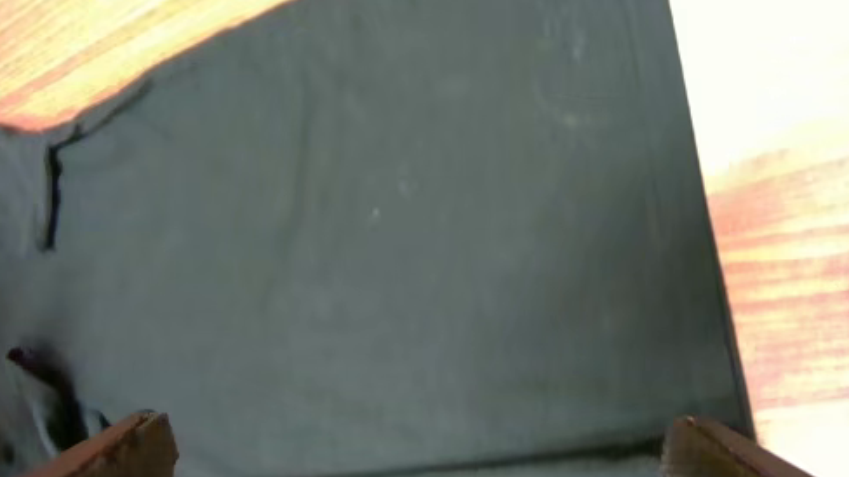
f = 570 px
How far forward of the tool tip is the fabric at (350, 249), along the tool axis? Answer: 218 mm
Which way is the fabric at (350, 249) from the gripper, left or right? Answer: left
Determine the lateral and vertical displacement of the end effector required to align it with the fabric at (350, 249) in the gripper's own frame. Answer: left by 40 mm / down by 70 mm
